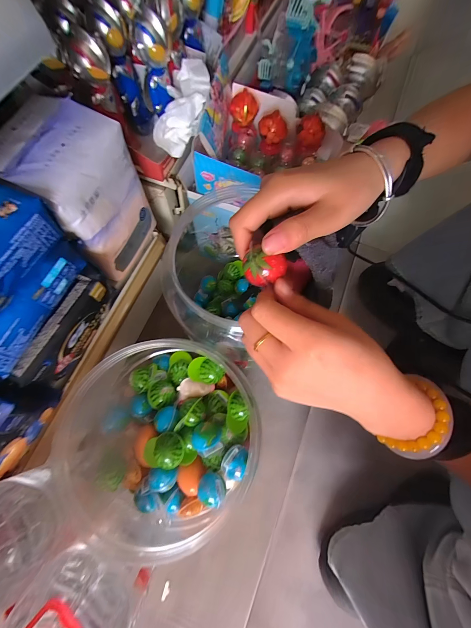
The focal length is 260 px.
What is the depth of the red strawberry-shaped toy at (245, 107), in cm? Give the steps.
Edge pixels: (244, 88), (244, 127)
Real size ≈ 5.9 cm
Size in the image = 127 - 88 = 39 px
Depth = focal length × real size / size in the image = 260 × 5.9 / 39 = 39.3 cm
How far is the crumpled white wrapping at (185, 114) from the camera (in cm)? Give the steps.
Edge pixels: (201, 59), (166, 152)
Real size ≈ 13.7 cm
Size in the image = √((201 - 166)² + (152 - 59)²) = 99 px
Depth = focal length × real size / size in the image = 260 × 13.7 / 99 = 36.0 cm
